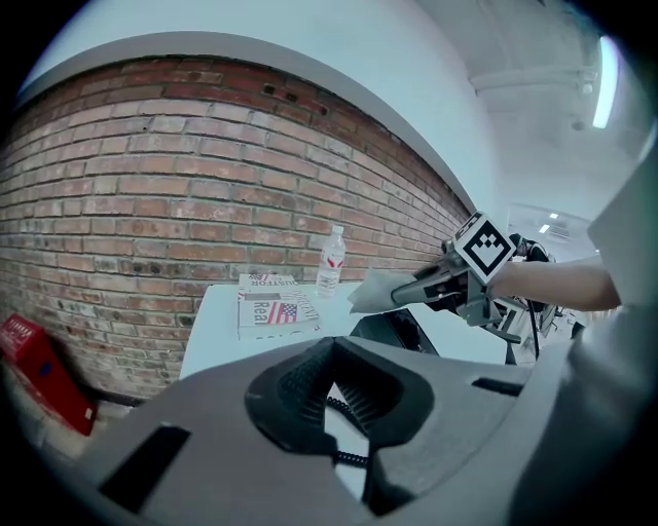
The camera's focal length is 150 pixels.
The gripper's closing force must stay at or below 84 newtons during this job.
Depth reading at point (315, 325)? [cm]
Roughly 32.3cm.
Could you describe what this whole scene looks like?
A pale table stands by a brick wall, with a few items on top. A hand-held gripper with a black and white square marker reaches in from the right, holding something pale and thin. The view is wide and curved, with dark jaws in the foreground.
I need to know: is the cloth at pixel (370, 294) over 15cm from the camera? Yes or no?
Yes.
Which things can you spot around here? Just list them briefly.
Table, bottle, printed box, gripper, red box, brick wall
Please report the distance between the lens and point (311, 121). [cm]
Roughly 40.8cm.
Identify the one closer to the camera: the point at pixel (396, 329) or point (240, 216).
The point at pixel (396, 329).
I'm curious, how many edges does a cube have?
A cube has twelve edges.
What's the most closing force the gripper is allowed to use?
84 newtons
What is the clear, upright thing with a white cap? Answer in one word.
Bottle
